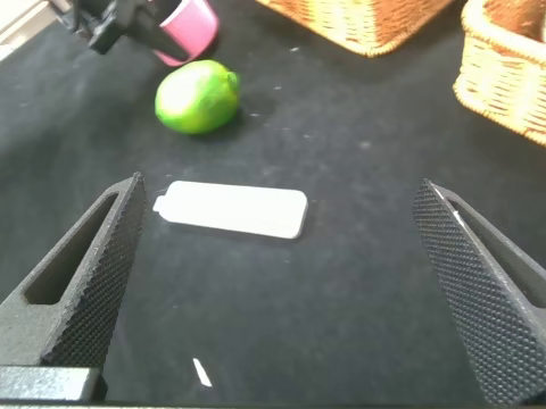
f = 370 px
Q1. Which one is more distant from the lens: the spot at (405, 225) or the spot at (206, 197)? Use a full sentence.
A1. Comparing how far the spot at (405, 225) and the spot at (206, 197) are from the camera, the farther is the spot at (206, 197).

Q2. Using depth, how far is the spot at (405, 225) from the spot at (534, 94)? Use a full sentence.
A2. The 3D distance between the spot at (405, 225) and the spot at (534, 94) comes to 11.1 cm.

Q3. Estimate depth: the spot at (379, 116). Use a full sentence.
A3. The spot at (379, 116) appears at a camera distance of 31.4 cm.

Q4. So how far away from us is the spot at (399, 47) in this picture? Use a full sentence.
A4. In this image, the depth of the spot at (399, 47) is roughly 34.7 cm.

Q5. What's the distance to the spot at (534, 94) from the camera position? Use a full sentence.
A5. The camera is separated from the spot at (534, 94) by 23.6 cm.

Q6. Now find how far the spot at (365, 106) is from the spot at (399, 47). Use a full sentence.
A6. The real-world distance between the spot at (399, 47) and the spot at (365, 106) is approximately 7.4 cm.

